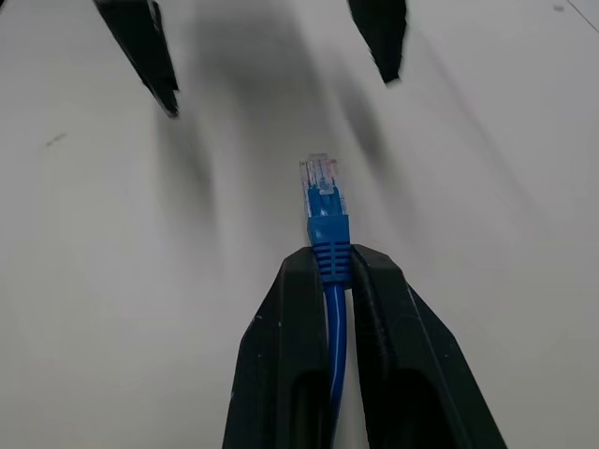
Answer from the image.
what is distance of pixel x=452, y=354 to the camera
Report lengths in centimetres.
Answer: 6.3
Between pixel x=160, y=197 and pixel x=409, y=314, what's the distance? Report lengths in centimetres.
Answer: 11.9
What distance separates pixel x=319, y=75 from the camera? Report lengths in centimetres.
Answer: 20.7
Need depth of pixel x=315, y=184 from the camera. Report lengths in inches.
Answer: 4.5
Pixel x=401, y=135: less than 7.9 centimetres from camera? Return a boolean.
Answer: false
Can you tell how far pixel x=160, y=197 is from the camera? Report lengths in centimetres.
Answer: 15.3
